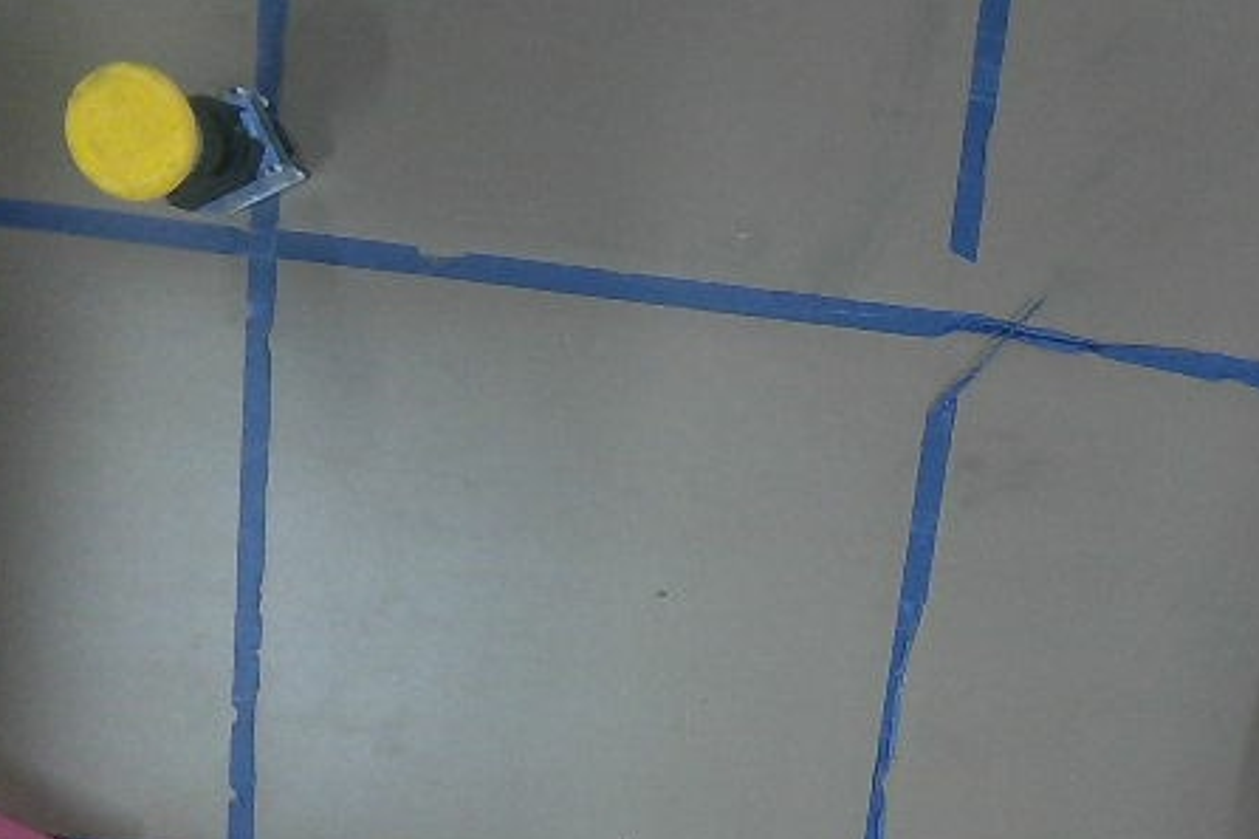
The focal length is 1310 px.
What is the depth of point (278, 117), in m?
0.45
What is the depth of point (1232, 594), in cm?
48.5
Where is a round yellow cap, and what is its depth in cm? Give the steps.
Location: (128, 122)
Endpoints: (132, 63), (132, 199)
Apparent size = 199 - 63 = 136 px
Actual size ≈ 3.8 cm
Depth = focal length × actual size / apparent size = 1310 × 3.8 / 136 = 36.6 cm
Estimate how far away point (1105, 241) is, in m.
0.46
